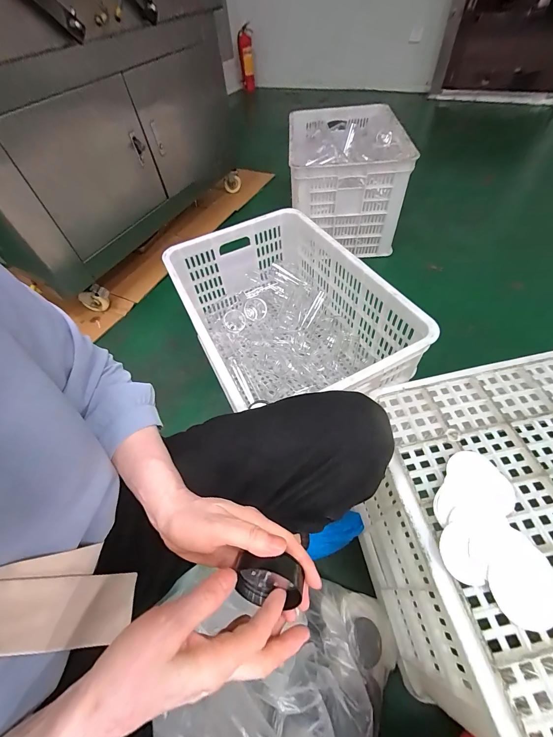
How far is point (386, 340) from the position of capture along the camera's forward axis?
721 mm

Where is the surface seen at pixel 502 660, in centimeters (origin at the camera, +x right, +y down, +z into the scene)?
(21.6, 27.8, 28.3)

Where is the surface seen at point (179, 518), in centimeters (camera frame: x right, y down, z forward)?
(-9.0, 13.8, 27.4)

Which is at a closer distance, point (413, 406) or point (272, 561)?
point (272, 561)

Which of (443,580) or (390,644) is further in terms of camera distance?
(390,644)

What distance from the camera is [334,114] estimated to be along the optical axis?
3.819ft

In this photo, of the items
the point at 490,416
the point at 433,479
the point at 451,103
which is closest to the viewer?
the point at 433,479

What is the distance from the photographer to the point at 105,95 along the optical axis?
880 mm

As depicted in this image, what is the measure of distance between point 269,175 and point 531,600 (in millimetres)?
1875

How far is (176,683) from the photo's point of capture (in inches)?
7.91

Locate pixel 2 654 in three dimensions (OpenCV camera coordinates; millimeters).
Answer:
(-197, 206, 214)

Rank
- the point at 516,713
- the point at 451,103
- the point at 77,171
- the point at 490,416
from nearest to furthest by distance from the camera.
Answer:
1. the point at 516,713
2. the point at 490,416
3. the point at 77,171
4. the point at 451,103

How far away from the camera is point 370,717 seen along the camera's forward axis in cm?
42.0

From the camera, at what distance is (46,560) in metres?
0.251

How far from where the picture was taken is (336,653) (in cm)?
45.2

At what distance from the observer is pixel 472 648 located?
28.9 centimetres

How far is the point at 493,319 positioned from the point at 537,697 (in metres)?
1.683

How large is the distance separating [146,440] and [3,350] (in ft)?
0.555

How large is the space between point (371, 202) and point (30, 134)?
109.2 centimetres

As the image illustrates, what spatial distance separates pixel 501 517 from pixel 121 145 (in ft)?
4.408

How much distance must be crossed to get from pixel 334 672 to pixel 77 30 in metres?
1.388

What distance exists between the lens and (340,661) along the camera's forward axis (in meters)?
0.442

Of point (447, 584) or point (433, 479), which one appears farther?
point (433, 479)
